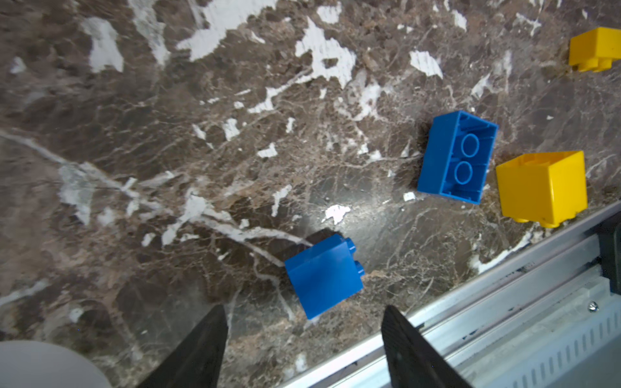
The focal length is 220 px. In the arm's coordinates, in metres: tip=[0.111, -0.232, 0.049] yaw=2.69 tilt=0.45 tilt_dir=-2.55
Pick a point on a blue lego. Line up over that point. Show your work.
Blue lego: at (462, 136)
Where the gripper would land: (283, 274)
Error right in the image: about 0.107 m
Error up in the image: about 0.081 m
Image right, in the arm's axes = (cos(yaw), sin(yaw)) = (cos(2.69), sin(2.69)) = (-0.900, 0.436)
Image up, in the arm's axes = (-sin(yaw), cos(yaw)) = (-0.436, -0.900)
Move = error right * image right + error up * image up = 0.107 * (-0.900, 0.436) + 0.081 * (-0.436, -0.900) = (-0.132, -0.026) m
New position = tip + move = (0.111, -0.232) + (-0.132, -0.026) = (-0.021, -0.258) m
Distance to move = sqrt((-0.132)^2 + (-0.026)^2) = 0.135 m
Lined up before moving (within 0.02 m)? 0.135 >= 0.02, so no
